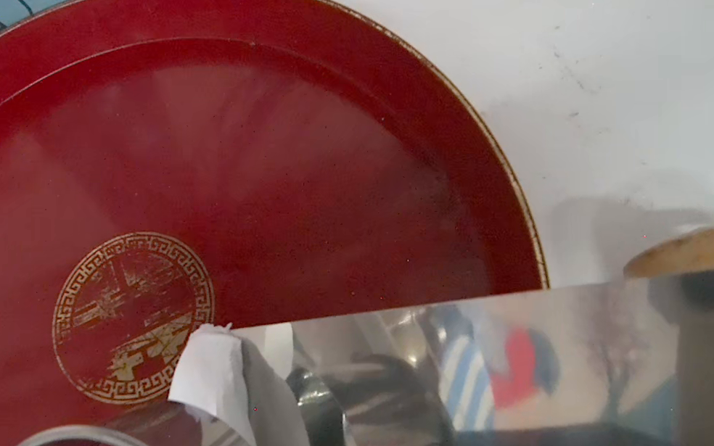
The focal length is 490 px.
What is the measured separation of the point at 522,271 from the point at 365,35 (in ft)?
0.373

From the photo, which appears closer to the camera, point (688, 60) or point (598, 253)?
point (598, 253)

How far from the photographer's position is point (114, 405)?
0.168m

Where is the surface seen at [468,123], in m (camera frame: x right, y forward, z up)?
(0.039, 0.205, 0.034)

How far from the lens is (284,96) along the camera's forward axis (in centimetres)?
23.8

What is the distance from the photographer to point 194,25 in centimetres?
24.7

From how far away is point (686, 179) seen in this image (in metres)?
0.225

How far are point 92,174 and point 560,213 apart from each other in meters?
0.204

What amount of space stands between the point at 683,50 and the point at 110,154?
0.846 feet

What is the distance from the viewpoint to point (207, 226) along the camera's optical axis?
0.674ft

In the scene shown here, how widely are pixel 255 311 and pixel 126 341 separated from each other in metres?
0.054

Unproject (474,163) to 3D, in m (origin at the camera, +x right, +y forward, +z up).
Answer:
(0.042, 0.204, 0.020)

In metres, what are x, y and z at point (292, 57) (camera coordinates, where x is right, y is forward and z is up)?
(-0.034, 0.245, 0.073)

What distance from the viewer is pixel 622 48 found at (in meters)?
0.257

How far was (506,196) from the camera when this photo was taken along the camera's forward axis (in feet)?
0.630

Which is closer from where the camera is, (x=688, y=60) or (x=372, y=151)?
(x=372, y=151)

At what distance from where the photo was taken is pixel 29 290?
18.9 centimetres

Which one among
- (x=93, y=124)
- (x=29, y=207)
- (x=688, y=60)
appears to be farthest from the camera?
(x=688, y=60)

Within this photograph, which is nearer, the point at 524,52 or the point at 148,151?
the point at 148,151

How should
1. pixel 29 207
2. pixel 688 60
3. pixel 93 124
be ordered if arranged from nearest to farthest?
pixel 29 207, pixel 93 124, pixel 688 60

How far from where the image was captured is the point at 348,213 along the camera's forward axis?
0.691 feet

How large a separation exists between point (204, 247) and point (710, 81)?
0.221 m
